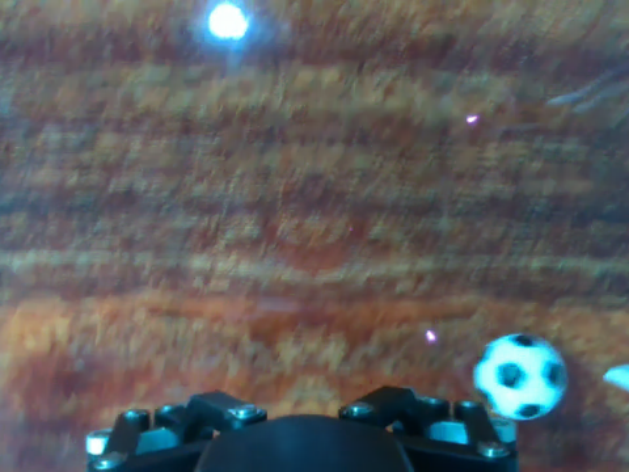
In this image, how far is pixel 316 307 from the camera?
10.77 inches

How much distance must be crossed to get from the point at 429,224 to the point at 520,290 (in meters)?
0.053

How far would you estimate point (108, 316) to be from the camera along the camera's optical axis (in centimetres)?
26.9

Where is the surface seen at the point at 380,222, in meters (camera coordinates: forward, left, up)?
(0.274, -0.031, 0.006)

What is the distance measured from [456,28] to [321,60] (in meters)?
0.065

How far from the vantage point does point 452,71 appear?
27.5 centimetres

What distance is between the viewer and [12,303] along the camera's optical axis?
0.873 feet

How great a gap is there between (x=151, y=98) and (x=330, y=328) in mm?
133

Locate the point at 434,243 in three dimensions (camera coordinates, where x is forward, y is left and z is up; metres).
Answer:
(0.276, -0.056, -0.003)

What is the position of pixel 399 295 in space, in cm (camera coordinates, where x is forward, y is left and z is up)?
(27.5, -3.9, -2.8)

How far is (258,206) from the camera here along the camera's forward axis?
27.2 cm

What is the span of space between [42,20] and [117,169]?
0.244ft

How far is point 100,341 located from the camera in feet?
0.881

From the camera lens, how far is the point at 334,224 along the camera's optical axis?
273 millimetres

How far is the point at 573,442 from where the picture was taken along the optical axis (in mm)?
281

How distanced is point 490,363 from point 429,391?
0.101 ft

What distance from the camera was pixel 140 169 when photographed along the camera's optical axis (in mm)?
269

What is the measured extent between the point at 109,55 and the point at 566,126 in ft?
0.699
